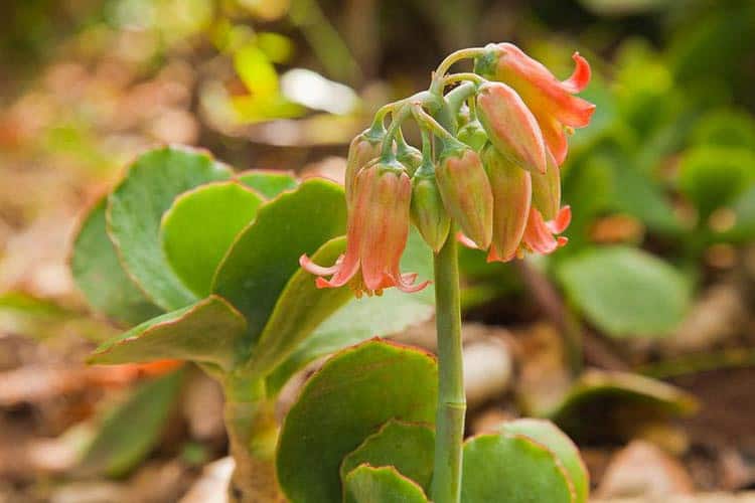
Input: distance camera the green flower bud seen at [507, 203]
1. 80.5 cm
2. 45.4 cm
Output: 2
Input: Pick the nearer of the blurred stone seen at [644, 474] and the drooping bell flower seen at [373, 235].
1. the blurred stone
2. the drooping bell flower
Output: 2
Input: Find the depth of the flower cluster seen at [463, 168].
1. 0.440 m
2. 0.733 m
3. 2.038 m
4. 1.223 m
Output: 1
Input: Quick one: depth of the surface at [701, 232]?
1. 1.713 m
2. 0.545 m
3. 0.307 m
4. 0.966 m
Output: 4
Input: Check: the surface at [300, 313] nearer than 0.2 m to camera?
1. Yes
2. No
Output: 2
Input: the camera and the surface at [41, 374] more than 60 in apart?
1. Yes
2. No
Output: 2
